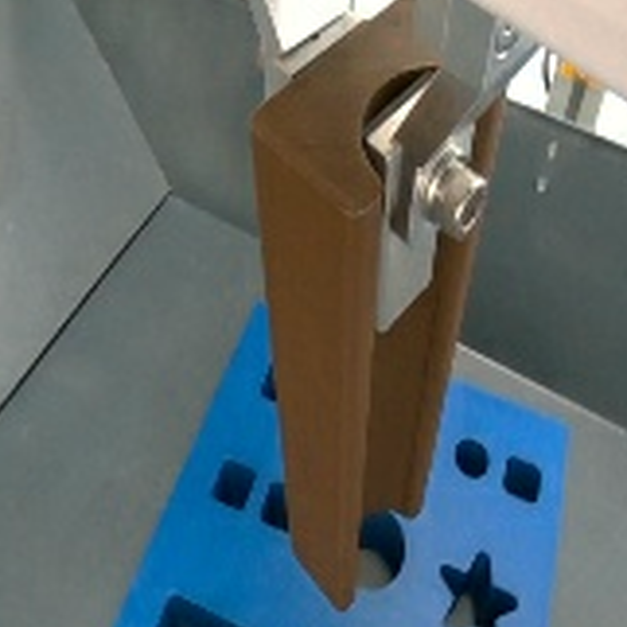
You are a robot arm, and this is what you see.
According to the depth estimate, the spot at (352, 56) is 13.0 cm from the camera.
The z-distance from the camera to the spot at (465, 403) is 40.8 cm.
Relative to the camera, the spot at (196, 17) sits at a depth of 50.0 cm.
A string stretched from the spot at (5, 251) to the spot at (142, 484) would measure 17.8 cm.
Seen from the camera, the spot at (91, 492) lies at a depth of 42.6 cm.
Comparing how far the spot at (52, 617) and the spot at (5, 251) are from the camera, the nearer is the spot at (52, 617).
